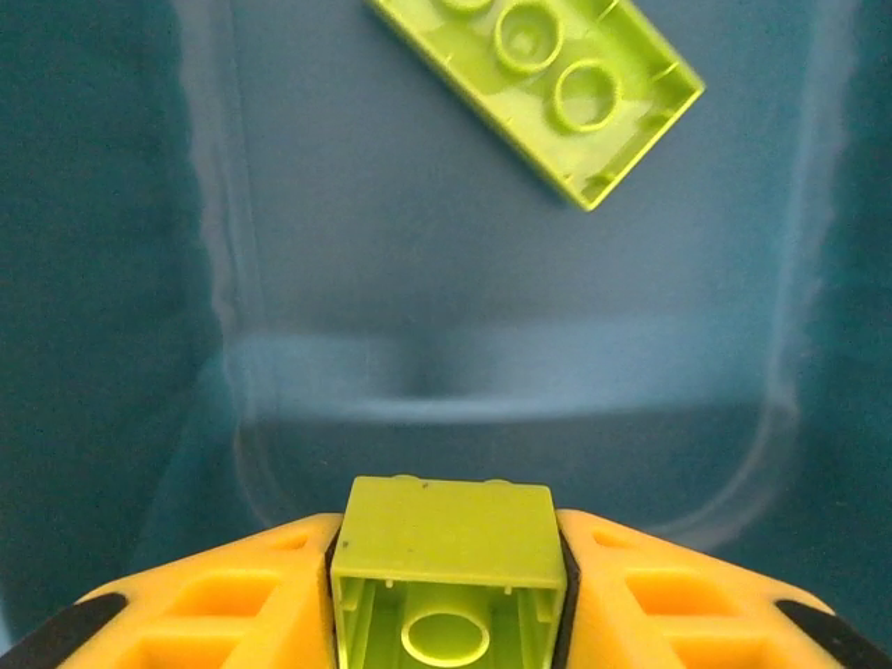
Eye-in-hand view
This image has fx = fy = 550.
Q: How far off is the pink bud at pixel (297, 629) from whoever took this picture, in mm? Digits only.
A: Pink bud not found
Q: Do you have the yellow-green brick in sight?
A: Yes
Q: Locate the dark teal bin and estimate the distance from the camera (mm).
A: (349, 321), 125 mm
